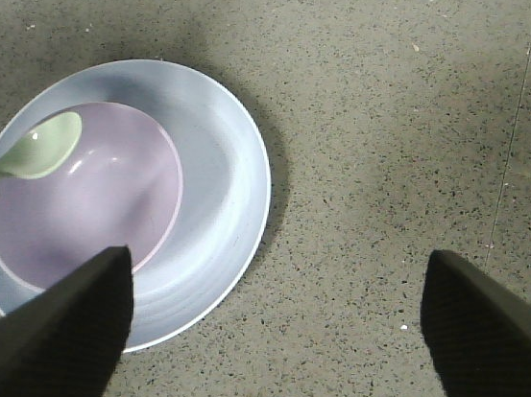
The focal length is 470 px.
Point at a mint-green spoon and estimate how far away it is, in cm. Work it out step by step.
Pixel: (46, 146)
Edge pixels: (20, 138), (49, 174)
Span in the image = √((49 − 20)² + (174 − 138)²) = 46 px
Actual span ≈ 2.8 cm
Depth = focal length × actual span / span in the image = 470 × 2.8 / 46 = 28.6 cm
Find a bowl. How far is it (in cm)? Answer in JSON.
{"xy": [112, 196], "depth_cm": 37.1}
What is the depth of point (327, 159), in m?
0.38
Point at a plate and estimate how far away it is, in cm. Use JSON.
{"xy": [206, 253], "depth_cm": 35.1}
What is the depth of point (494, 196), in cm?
36.3
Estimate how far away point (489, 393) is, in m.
0.09
